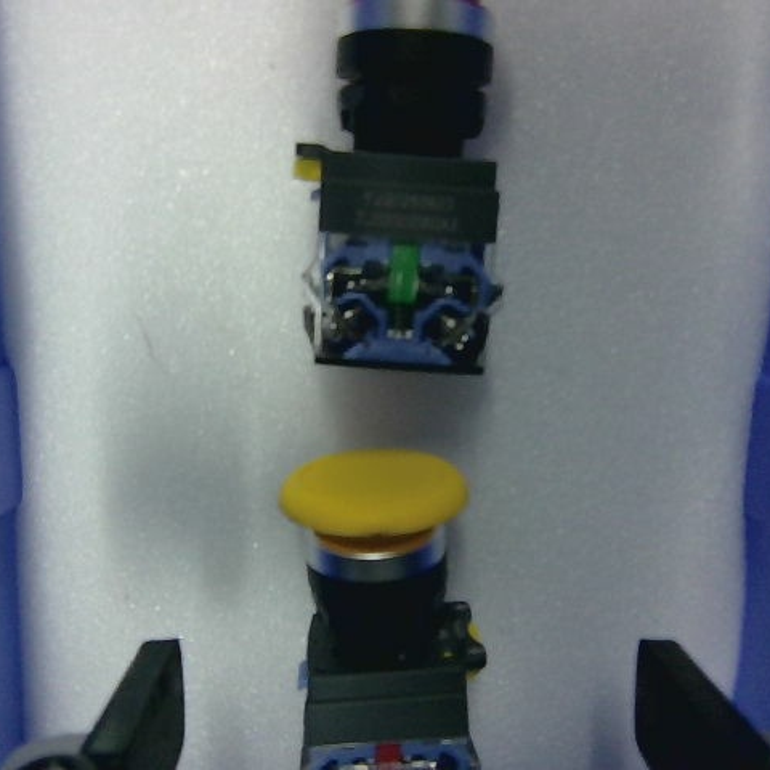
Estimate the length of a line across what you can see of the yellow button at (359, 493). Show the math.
True size ≈ 3.9 cm
Endpoints: (279, 497), (465, 488)
Size in pixels = √((465 - 279)² + (497 - 488)²) = 186 px
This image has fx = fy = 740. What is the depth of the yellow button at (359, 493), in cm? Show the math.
Depth = focal length · true size / size in pixels = 740 · 3.9 / 186 = 15.5 cm
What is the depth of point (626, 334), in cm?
16.8
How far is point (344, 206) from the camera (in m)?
0.132
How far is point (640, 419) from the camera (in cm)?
17.1
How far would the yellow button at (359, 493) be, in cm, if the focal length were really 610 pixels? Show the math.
Depth = focal length · true size / size in pixels = 610 · 3.9 / 186 = 12.8 cm
